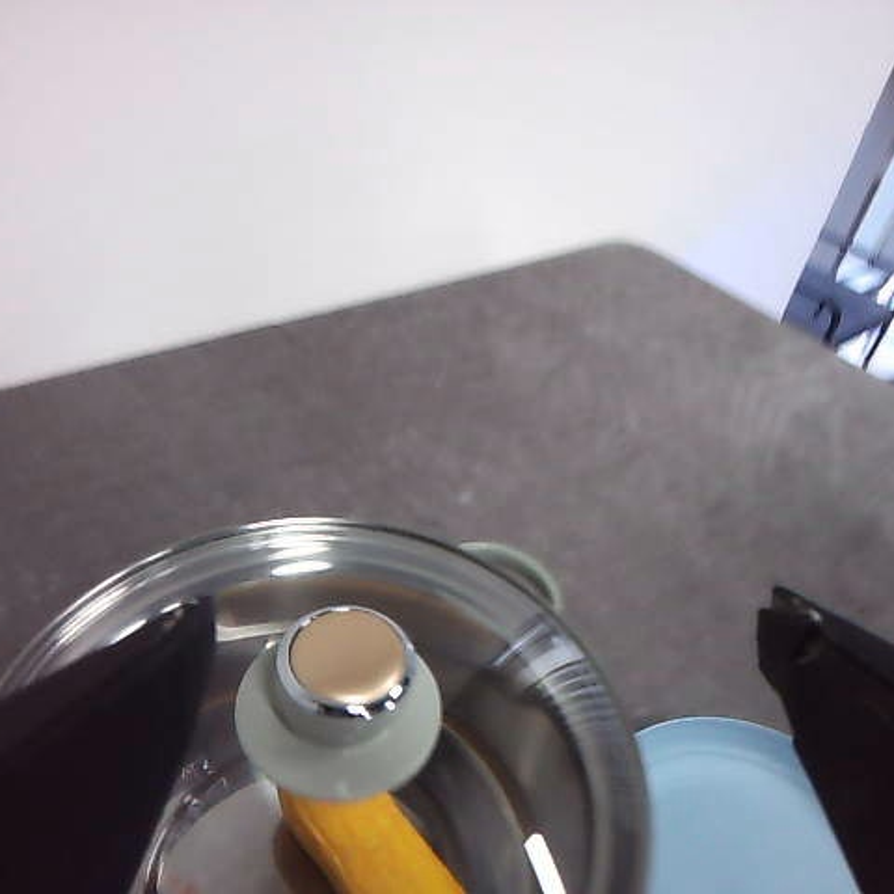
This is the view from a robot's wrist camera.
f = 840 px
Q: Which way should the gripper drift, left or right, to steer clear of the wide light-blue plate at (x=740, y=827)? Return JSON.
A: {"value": "left"}
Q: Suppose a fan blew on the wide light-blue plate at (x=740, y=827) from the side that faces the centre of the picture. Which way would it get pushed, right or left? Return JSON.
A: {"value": "right"}
